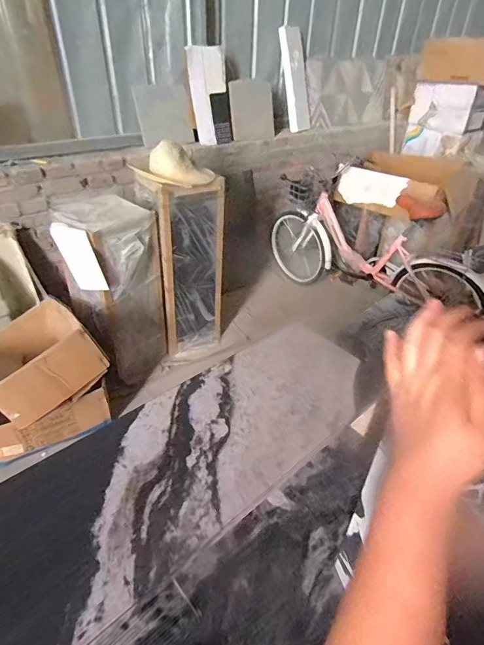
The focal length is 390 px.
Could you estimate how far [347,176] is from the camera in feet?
7.422

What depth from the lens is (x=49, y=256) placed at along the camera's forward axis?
1.957 metres

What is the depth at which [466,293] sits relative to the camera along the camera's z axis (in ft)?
6.860

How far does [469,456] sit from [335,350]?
51.8 cm

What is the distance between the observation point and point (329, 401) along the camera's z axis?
27.51 inches

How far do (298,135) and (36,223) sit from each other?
1.623 meters

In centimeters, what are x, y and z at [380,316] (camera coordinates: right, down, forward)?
(42.8, -1.7, 120.7)

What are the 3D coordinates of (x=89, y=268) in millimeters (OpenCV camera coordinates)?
(-593, -210, 1514)

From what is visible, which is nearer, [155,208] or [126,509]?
[126,509]

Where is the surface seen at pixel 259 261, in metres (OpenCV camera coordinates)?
(0.123, -0.419, 2.667)

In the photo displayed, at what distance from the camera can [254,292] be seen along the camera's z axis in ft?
8.095

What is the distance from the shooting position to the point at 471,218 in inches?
98.92

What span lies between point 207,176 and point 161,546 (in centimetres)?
150.7

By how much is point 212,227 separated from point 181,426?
1.252 meters

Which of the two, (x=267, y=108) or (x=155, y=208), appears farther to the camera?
(x=267, y=108)

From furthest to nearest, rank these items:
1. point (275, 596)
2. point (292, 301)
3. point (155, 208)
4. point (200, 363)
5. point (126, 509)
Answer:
1. point (292, 301)
2. point (200, 363)
3. point (155, 208)
4. point (275, 596)
5. point (126, 509)

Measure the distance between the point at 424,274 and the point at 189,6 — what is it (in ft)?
5.872

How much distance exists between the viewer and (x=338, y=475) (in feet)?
2.550

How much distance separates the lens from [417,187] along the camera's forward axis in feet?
6.179

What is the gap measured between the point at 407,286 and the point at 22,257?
1.964 m

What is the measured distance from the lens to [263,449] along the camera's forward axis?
0.614 metres

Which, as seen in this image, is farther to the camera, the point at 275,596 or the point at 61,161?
the point at 61,161

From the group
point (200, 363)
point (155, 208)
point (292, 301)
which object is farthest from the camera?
point (292, 301)
